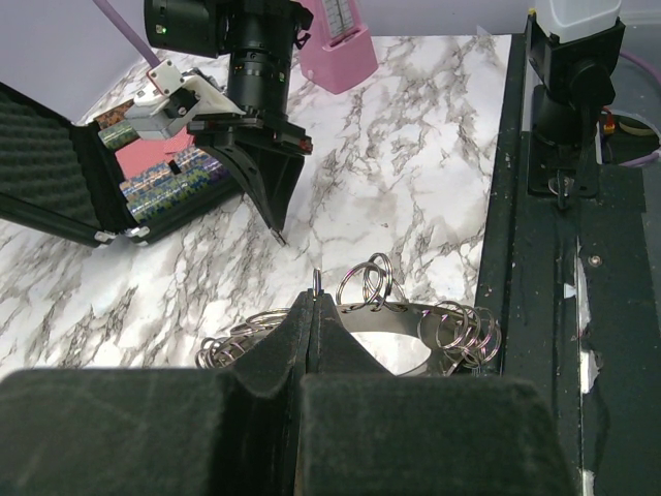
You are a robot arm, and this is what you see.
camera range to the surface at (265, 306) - 43 centimeters
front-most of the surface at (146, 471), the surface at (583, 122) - the surface at (146, 471)
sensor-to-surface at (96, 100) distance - 76 centimeters
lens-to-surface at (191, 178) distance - 50 centimeters
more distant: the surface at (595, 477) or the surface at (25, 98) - the surface at (25, 98)
